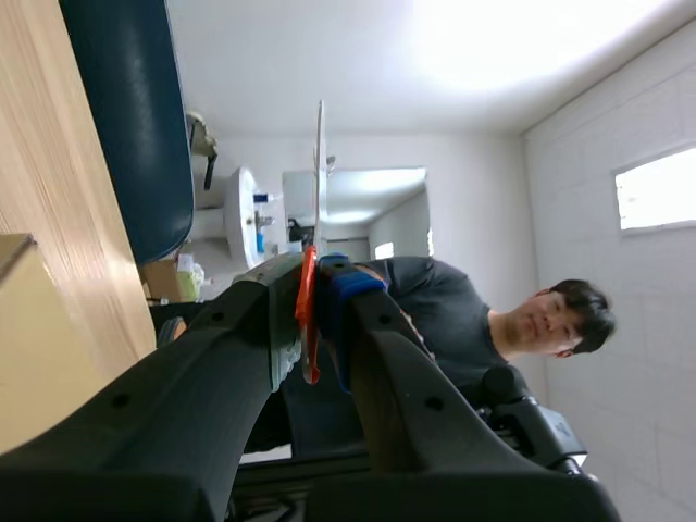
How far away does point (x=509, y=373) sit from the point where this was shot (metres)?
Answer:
It's roughly 1.001 m from the lens.
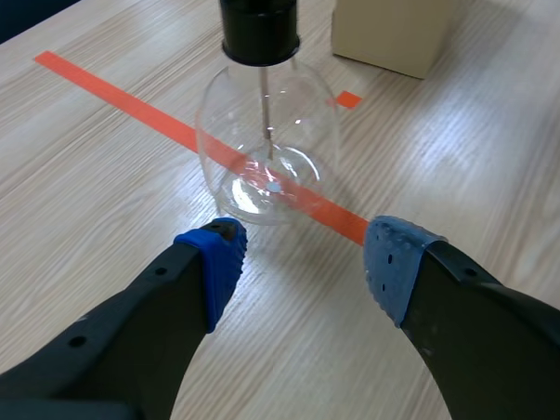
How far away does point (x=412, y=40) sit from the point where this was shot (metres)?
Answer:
It's roughly 0.320 m from the lens.
